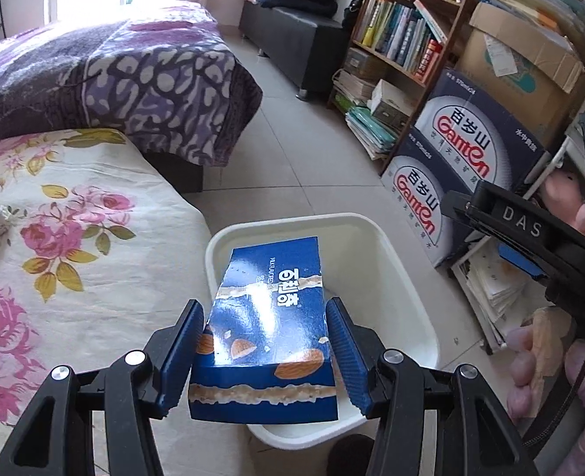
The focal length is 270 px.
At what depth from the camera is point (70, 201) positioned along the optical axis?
0.235m

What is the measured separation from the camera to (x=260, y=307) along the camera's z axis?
12.0cm

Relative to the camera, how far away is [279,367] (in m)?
0.092

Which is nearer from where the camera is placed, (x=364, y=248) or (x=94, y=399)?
(x=94, y=399)

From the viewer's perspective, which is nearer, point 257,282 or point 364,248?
point 257,282

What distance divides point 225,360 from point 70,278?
20.9cm

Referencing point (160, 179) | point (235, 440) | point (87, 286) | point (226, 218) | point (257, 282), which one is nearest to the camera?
point (257, 282)

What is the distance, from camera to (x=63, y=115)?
0.314m

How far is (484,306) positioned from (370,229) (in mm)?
551

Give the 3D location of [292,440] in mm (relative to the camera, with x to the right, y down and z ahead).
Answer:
(4, 162, 172)

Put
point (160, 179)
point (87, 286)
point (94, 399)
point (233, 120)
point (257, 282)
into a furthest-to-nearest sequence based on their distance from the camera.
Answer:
1. point (233, 120)
2. point (160, 179)
3. point (87, 286)
4. point (257, 282)
5. point (94, 399)

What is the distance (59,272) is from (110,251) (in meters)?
0.061

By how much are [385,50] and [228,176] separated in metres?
0.787

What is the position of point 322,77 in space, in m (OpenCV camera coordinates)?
(0.149, -0.712, 1.050)

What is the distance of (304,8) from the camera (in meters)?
1.183

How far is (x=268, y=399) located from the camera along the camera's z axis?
8.6 centimetres

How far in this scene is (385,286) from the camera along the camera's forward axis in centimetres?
33.5

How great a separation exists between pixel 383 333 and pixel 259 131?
790 mm

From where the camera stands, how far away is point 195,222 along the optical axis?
0.910 ft

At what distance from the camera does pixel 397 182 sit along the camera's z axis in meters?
0.833

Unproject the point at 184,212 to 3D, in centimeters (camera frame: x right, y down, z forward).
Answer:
(-11.9, -2.8, 28.1)

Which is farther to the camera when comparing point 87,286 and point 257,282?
point 87,286

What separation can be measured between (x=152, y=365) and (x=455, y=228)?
76.2 cm
